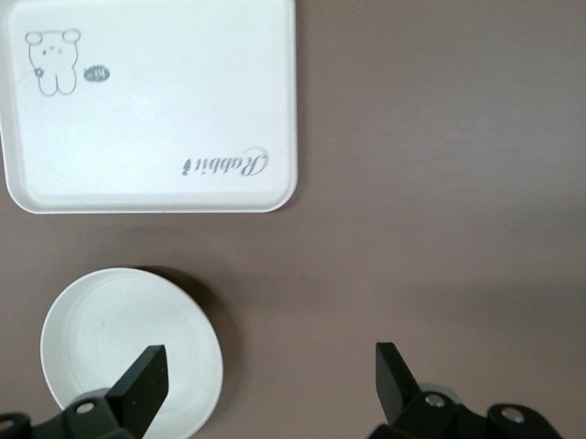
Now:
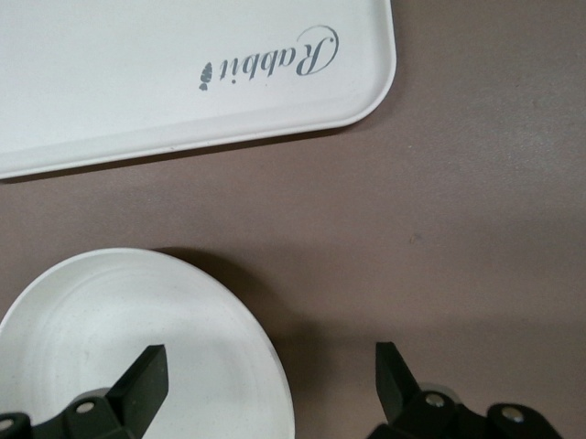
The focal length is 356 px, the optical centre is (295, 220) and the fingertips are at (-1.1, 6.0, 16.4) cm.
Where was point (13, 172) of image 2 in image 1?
[59, 211]
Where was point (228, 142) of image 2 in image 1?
[198, 212]
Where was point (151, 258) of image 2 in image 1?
[147, 275]
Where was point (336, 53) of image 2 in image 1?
[266, 165]
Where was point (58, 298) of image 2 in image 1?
[86, 291]
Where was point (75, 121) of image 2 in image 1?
[102, 182]
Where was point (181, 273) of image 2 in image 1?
[166, 285]
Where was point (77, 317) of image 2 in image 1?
[97, 302]
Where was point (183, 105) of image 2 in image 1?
[171, 182]
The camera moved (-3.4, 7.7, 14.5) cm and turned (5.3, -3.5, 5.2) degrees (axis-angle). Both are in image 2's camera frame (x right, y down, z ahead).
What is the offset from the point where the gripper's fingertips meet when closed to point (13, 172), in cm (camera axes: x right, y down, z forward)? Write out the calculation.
Same point in image 1: (59, 211)
Lens distortion: small
Without the rotation = (59, 211) rotated by (-5.3, 3.5, -5.2) degrees = (90, 263)
Parallax in y = 263 - 172 = 91 px
Pixels from centre = 263 - 220 = 43 px
Depth = (focal length * move down - pixels from centre * move ahead) / parallax = (356 * 7.7 - 43 * 14.5) / 91 = (2741.2 - 623.5) / 91 = 2117.7 / 91 = 23.3 cm
Right of the camera ≈ -18.7 cm
Down from the camera ≈ -3.2 cm
Offset = (right, down, depth) - fingertips = (-18.7, -3.2, 23.3) - (-1.1, 6.0, 16.4) = (-17.6, -9.2, 6.9) cm
Between the fingers? no
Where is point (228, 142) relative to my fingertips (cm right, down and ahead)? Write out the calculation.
Same point in image 1: (198, 212)
Lens distortion: small
Without the rotation = (198, 212) rotated by (-5.3, 3.5, -5.2) degrees = (222, 253)
Parallax in y = 253 - 142 = 111 px
Pixels from centre = 253 - 220 = 33 px
Depth = (focal length * move down - pixels from centre * move ahead) / parallax = (356 * 7.7 - 33 * 14.5) / 111 = (2741.2 - 478.5) / 111 = 2262.7 / 111 = 20.4 cm
Right of the camera = (x - centre x) * depth / focal length = (228 - 295) * 20.4 / 356 = -3.8 cm
Down from the camera = (y - centre y) * depth / focal length = (142 - 220) * 20.4 / 356 = -4.5 cm
Offset = (right, down, depth) - fingertips = (-3.8, -4.5, 20.4) - (-1.1, 6.0, 16.4) = (-2.7, -10.5, 4.0) cm
Between the fingers? no
